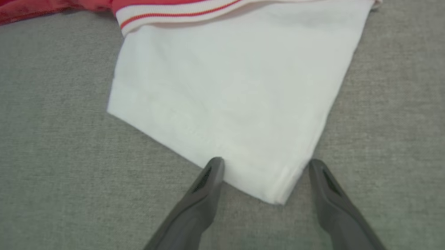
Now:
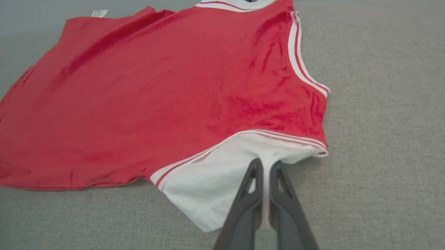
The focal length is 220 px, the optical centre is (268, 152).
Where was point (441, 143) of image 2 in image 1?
out of view
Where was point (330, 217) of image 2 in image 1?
[441, 101]
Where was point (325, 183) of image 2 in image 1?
[423, 51]
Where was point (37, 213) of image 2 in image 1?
out of view
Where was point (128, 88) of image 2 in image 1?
out of view
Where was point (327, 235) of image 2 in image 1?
[439, 129]
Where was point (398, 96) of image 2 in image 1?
out of view
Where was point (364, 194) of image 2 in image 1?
out of view
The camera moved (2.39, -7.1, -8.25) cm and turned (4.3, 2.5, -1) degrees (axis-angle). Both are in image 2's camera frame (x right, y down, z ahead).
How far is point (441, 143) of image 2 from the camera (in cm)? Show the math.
Match in image 1: out of view, so can't triangulate
Depth ≈ 20.9 cm
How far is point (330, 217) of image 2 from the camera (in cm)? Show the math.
Match in image 1: (441, 101)
Lens distortion: small
With the camera's turn undone = (441, 101) rotated by (-4.3, -2.5, 1) degrees = (424, 122)
Shift in y = 122 − 217 = -95 px
Pixels from centre = 122 − 152 = -30 px
Depth = (focal length × move down − pixels from centre × move ahead) ÷ shift = (220 × (-7.1) − (-30) × (-8.25)) ÷ (-95) = (-1562 − 247.5) ÷ (-95) = -1809.5 ÷ (-95) = 19.0 cm
